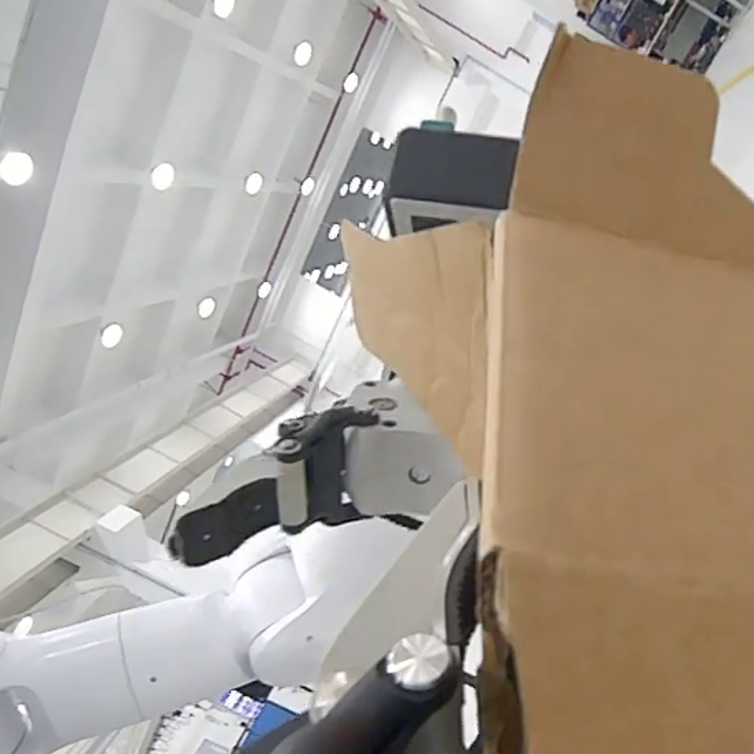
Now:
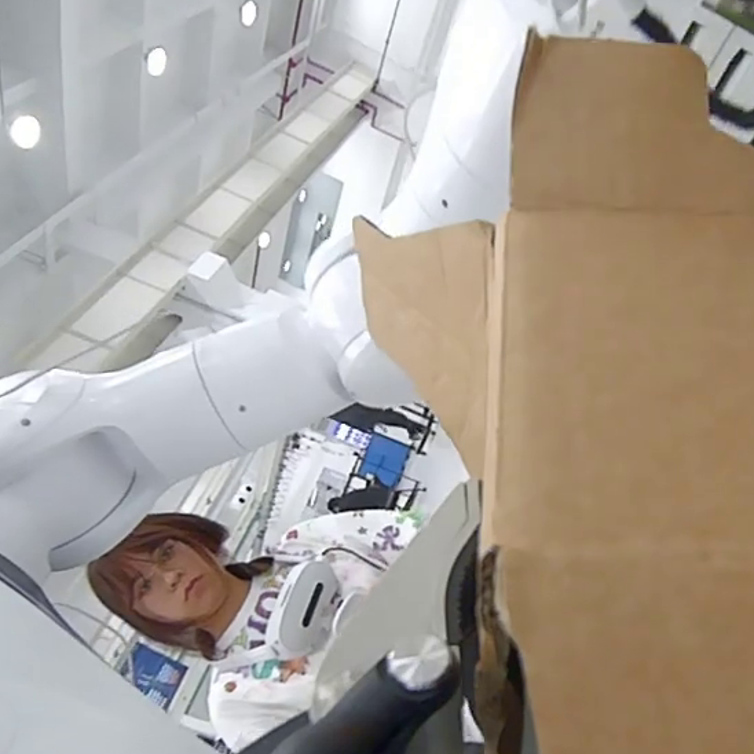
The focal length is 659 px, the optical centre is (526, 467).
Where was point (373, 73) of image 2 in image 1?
[312, 365]
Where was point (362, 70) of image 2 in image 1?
[302, 362]
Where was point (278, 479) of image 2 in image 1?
[149, 752]
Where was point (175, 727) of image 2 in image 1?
out of view
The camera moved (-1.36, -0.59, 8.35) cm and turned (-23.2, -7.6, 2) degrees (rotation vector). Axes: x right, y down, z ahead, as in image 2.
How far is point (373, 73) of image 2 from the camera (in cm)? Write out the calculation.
Match in image 1: (312, 365)
Lens distortion: small
Without the rotation = (312, 365) rotated by (23.2, 7.6, -2) degrees = (372, 73)
Disparity in x = 372 − 373 = -1 px, too small to triangulate
Depth by eye ≈ 629.1 cm
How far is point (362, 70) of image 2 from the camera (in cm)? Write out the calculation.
Match in image 1: (302, 362)
Lens distortion: small
Without the rotation = (302, 362) rotated by (23.2, 7.6, -2) degrees = (360, 70)
Disparity in x = 360 − 362 = -2 px, too small to triangulate
Depth by eye ≈ 635.1 cm
